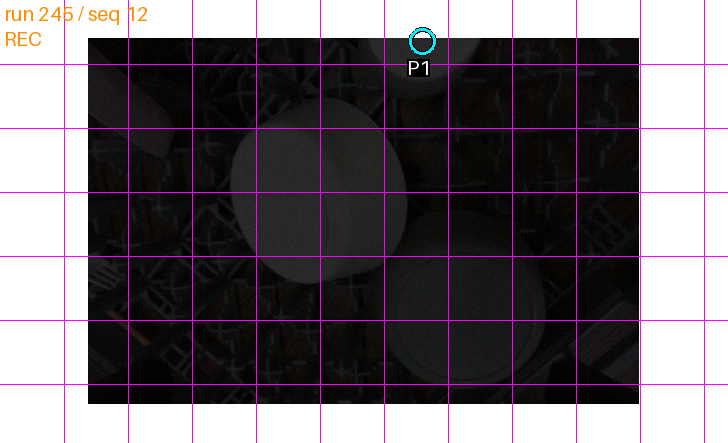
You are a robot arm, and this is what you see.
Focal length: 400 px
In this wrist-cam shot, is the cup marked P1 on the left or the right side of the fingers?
right
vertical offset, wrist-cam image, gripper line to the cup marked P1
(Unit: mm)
75 mm up
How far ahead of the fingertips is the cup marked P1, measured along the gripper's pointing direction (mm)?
143 mm
